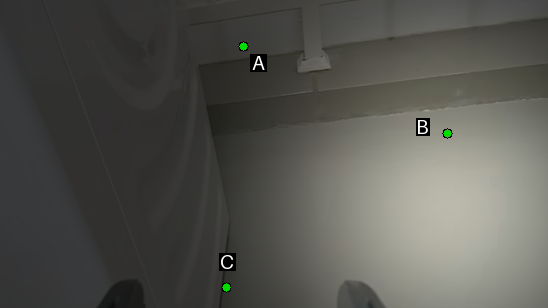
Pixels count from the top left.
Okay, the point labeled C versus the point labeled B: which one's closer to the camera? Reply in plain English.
Of the point labeled C and the point labeled B, the lower depth value goes to the point labeled C.
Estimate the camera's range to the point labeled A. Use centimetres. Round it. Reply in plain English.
Looking through the camera, the point labeled A is about 133 cm away.
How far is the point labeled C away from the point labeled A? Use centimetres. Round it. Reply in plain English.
The distance of the point labeled C from the point labeled A is about 77 cm.
